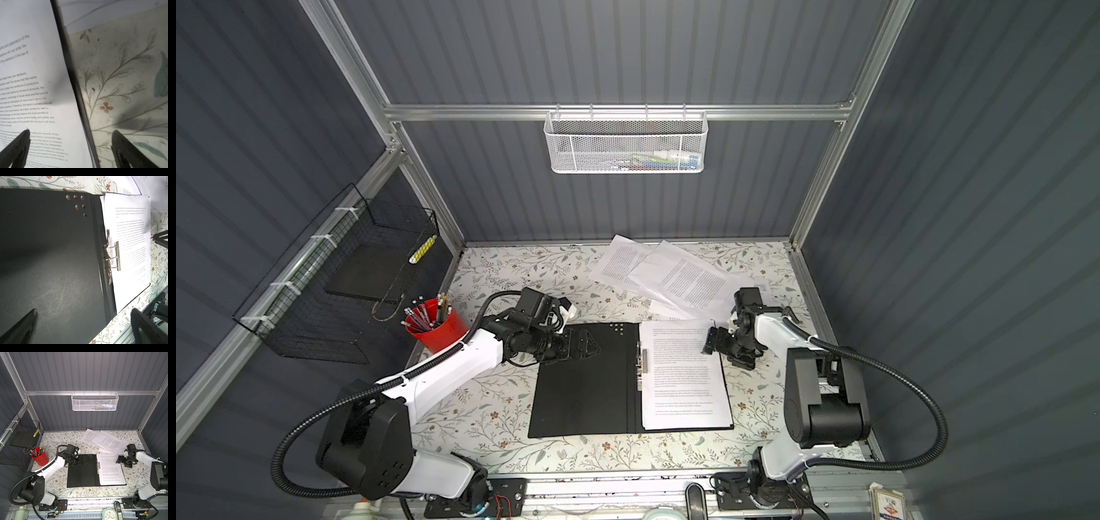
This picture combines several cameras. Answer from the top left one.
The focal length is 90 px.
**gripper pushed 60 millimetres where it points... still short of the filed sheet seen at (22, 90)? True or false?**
false

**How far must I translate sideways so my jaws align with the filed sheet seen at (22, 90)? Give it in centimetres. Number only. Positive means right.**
-6.3

